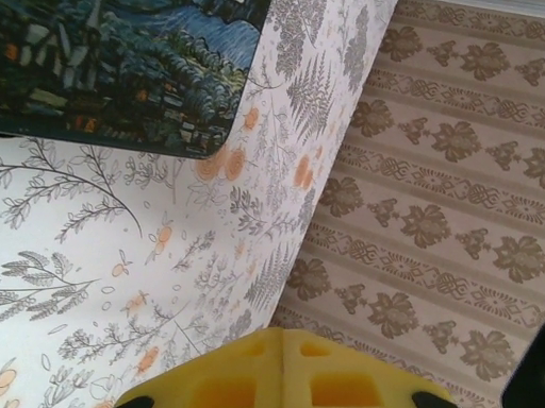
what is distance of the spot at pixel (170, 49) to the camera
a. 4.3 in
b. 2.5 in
a. 4.3 in
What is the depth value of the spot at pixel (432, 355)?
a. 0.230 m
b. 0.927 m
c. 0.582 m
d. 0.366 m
c. 0.582 m
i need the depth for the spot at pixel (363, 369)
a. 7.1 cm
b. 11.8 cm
a. 7.1 cm
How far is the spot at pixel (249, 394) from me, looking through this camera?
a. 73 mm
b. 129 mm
a. 73 mm
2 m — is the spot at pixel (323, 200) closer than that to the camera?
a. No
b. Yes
b. Yes
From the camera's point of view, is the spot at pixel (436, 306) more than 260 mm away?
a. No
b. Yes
b. Yes
